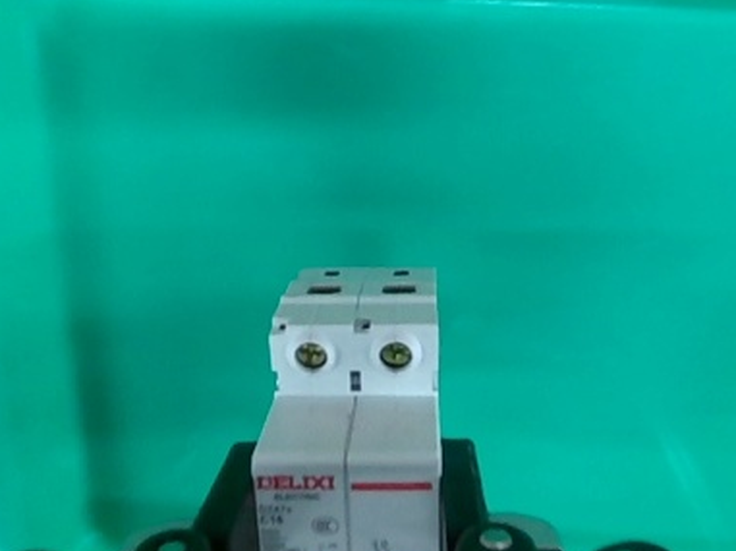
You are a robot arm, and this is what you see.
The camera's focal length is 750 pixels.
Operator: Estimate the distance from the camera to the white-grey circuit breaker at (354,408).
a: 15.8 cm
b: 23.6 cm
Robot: a: 15.8 cm
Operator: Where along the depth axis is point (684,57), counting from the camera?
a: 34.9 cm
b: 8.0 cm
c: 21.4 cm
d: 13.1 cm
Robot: c: 21.4 cm
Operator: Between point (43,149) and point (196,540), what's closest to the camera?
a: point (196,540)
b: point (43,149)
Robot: a: point (196,540)
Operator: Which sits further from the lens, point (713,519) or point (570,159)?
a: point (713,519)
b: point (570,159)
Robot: a: point (713,519)
